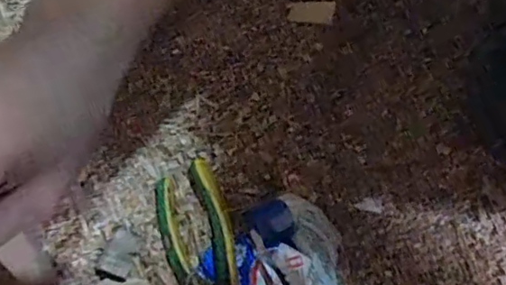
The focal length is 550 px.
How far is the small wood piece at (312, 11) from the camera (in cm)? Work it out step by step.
Opposite edges: (287, 12), (335, 12)
Actual span: about 4.0 cm
Apparent span = 335 - 287 = 48 px
Depth = focal length * actual span / apparent span = 550 * 4.0 / 48 = 45.8 cm
